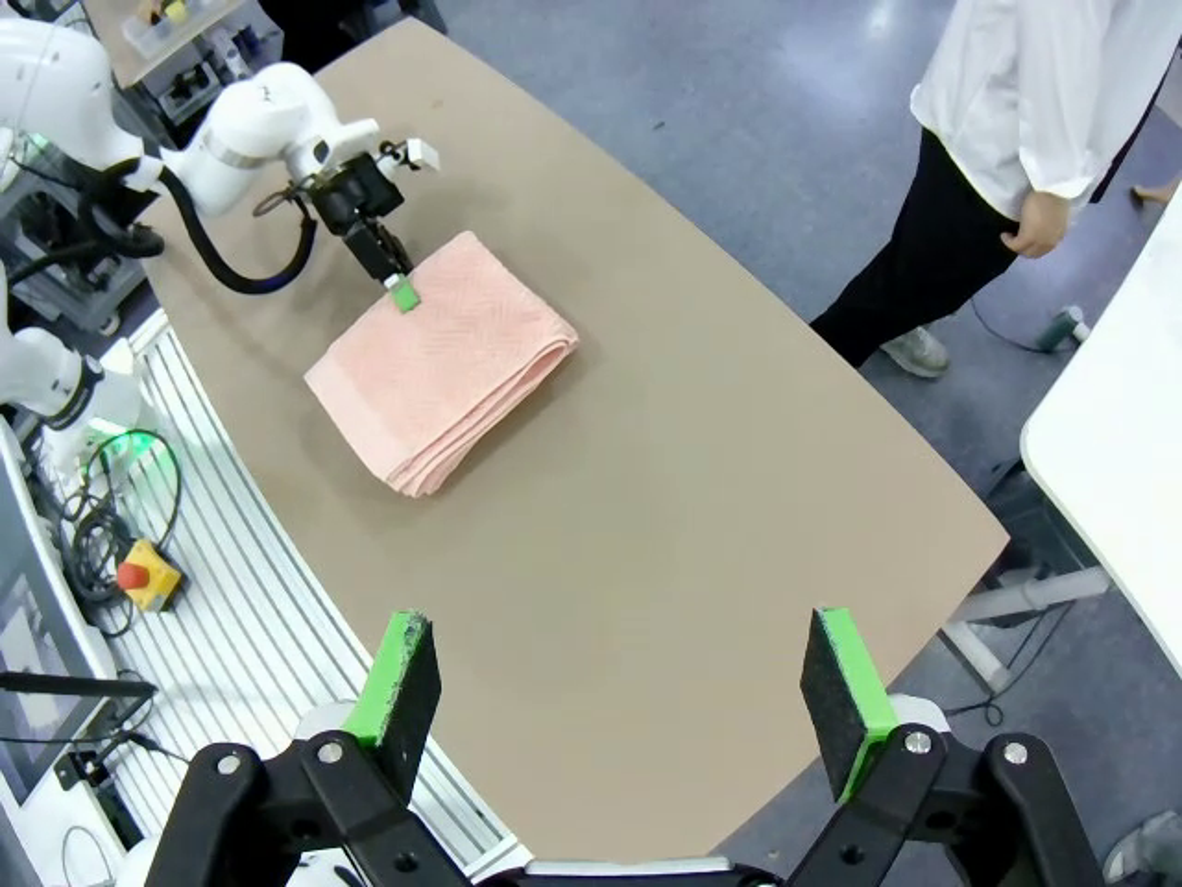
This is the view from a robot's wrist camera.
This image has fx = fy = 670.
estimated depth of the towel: 0.670 metres
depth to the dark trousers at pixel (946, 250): 0.917 metres
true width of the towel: 0.245 metres
